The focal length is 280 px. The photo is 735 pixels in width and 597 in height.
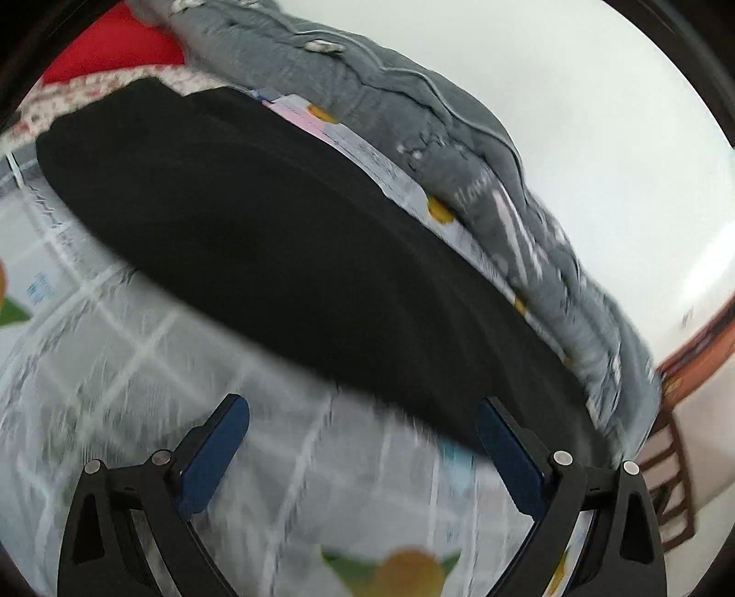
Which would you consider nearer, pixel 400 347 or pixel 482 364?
pixel 400 347

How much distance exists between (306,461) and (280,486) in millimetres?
17

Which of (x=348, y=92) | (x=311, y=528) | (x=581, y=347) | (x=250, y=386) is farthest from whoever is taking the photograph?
(x=581, y=347)

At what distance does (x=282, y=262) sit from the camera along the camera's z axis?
144 millimetres

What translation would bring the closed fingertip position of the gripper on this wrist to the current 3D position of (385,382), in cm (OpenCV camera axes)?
(1.2, 0.0, 2.2)

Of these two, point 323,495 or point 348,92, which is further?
point 348,92

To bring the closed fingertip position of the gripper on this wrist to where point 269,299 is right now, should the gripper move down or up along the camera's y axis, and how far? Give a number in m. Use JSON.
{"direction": "up", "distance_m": 0.044}

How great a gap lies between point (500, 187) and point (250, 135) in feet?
1.264

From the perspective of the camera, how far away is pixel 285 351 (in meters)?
0.129

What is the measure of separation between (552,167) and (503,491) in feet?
2.537

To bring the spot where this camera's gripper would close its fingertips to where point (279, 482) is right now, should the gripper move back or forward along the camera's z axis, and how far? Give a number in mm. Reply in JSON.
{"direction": "back", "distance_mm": 36}

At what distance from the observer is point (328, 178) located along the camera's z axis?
10.06 inches

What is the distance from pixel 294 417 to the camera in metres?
0.116

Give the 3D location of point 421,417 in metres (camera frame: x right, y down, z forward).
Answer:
(0.035, 0.060, 0.162)

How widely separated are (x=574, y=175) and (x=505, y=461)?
32.96 inches

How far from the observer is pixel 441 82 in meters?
0.362

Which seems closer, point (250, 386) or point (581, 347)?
point (250, 386)

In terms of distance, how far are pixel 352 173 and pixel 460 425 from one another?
0.283 metres

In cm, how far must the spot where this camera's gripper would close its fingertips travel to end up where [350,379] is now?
1.4

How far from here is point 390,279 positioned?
181 mm

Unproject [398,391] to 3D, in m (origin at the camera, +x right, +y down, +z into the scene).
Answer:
(0.019, 0.041, 0.155)

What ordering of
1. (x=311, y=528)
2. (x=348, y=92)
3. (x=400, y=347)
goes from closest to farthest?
1. (x=311, y=528)
2. (x=400, y=347)
3. (x=348, y=92)

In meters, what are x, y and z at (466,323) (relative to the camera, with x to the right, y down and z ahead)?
(0.083, 0.004, 0.217)

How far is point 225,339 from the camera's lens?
11.4cm

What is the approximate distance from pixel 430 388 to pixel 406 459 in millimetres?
47

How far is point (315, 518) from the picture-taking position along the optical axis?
9.3 cm

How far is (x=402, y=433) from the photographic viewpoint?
0.149 metres
